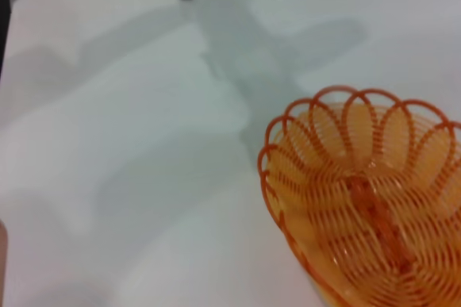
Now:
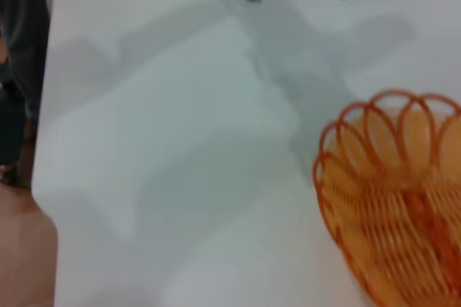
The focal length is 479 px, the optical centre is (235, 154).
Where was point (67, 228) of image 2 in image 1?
[19, 228]
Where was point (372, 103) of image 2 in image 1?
[316, 98]
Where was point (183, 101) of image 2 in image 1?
[139, 102]
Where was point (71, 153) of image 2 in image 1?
[24, 156]
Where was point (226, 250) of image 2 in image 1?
[178, 243]
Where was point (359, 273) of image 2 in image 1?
[301, 254]
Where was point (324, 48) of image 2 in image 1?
[276, 51]
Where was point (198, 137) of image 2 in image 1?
[153, 137]
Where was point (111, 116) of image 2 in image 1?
[66, 119]
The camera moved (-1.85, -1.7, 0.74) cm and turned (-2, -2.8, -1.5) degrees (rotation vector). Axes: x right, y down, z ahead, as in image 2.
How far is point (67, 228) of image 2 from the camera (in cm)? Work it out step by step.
Match in image 1: (19, 228)
Lens distortion: small
Without the rotation = (19, 228) rotated by (2, 2.8, 1.5) degrees = (46, 204)
Disparity in y = 204 - 228 = -24 px
Pixels from centre = 204 - 154 = 50 px
Depth = (focal length * move down - pixels from centre * move ahead) / disparity = (479 * (-1.7) - 50 * 0.74) / (-24) = (-814.3 - 37) / (-24) = -851.3 / (-24) = 35.5 cm
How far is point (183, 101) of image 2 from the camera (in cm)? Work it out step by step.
Match in image 1: (139, 102)
Lens distortion: small
Without the rotation = (139, 102) rotated by (2, 2.8, 1.5) degrees = (164, 83)
Disparity in x = 164 - 183 = -19 px
Pixels from centre = 164 - 235 = -71 px
Depth = (focal length * move right - pixels from centre * move ahead) / disparity = (479 * (-1.85) - (-71) * 0.74) / (-19) = (-886.15 - (-52.54)) / (-19) = -833.61 / (-19) = 43.9 cm
